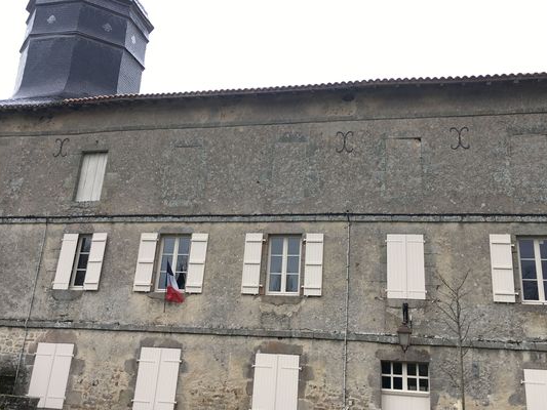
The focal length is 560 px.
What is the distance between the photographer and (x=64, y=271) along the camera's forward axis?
12402mm

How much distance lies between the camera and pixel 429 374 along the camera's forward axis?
10.2m

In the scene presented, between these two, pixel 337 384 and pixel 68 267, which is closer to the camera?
pixel 337 384

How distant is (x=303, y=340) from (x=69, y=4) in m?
13.5

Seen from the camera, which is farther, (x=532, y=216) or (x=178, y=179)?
(x=178, y=179)

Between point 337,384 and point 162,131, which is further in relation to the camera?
point 162,131

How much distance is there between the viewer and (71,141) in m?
13.8

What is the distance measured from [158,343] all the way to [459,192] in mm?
6748

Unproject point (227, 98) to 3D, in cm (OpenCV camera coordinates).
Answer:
(-106, -245, 1301)

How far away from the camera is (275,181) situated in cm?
1222

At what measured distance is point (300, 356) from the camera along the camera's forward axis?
35.2 feet

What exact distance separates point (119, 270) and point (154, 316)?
135 cm

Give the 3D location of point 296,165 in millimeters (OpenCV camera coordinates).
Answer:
(490, -858, 12259)

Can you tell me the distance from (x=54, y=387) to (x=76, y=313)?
155cm

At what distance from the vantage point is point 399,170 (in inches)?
459

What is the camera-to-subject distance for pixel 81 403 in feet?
37.3

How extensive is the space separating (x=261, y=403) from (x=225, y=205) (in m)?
4.16

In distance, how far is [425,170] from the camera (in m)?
11.5

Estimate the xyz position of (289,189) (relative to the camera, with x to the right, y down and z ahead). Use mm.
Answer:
(351, -340, 12079)

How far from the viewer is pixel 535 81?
11.4 meters

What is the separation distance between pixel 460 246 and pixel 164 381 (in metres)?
6.32
